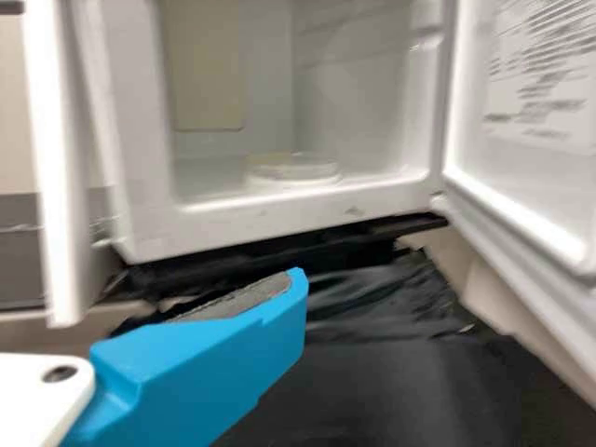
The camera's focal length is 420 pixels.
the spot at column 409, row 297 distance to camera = 360 mm.
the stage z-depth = Not in frame.
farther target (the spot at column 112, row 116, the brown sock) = Not found.
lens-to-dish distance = 411 mm.
